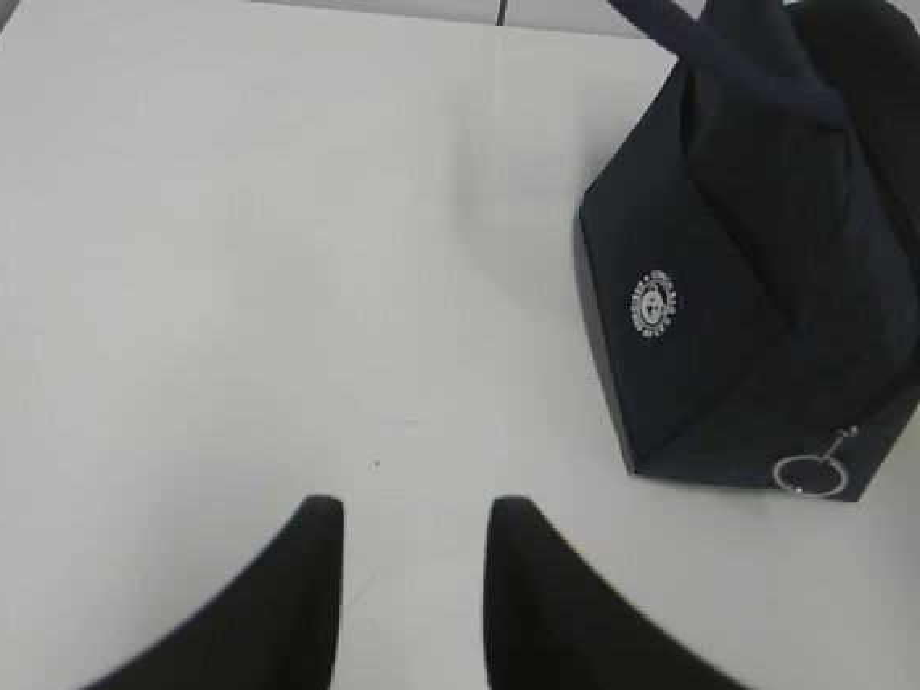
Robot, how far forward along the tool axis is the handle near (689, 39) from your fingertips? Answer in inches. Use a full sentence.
To be level with the handle near (689, 39), the gripper must still advance 8.9 in.
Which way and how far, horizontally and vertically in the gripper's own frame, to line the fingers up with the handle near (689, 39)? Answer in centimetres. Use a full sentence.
The alignment correction needed for the handle near (689, 39) in the gripper's own frame is 10.4 cm to the right and 7.8 cm up.
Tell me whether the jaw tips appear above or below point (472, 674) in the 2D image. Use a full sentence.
The jaw tips appear above point (472, 674) in the 2D image.
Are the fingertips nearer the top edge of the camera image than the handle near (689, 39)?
No.
